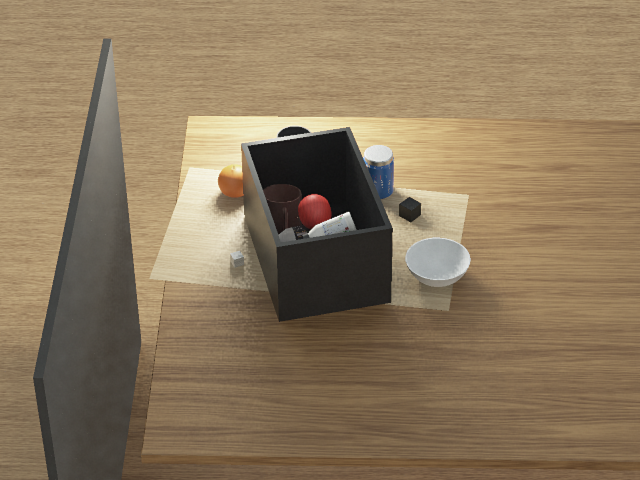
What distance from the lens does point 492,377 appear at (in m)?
4.012

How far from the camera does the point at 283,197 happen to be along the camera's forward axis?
438.5 centimetres

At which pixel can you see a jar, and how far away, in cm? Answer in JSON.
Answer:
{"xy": [381, 168], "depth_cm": 441.4}

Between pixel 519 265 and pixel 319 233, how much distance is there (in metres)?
0.507

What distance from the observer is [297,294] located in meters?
4.114

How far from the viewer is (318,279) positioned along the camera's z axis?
4.100m

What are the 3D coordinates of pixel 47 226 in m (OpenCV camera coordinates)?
(-0.833, -0.041, 5.677)

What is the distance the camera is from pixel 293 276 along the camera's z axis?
407.7cm

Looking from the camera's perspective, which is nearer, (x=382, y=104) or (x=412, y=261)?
(x=412, y=261)

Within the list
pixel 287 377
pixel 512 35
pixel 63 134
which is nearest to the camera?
pixel 287 377

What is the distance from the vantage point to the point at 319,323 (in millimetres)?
4148

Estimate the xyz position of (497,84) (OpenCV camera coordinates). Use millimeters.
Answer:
(594, -520, 6220)

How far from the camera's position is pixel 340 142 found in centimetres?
434.4

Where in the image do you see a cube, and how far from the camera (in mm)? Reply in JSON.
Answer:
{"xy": [409, 209], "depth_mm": 4391}

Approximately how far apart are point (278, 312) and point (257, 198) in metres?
0.262

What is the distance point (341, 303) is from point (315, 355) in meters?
0.156

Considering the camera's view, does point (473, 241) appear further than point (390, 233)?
Yes

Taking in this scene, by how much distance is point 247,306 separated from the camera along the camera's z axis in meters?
4.193

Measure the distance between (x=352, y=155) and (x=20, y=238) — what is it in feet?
5.482
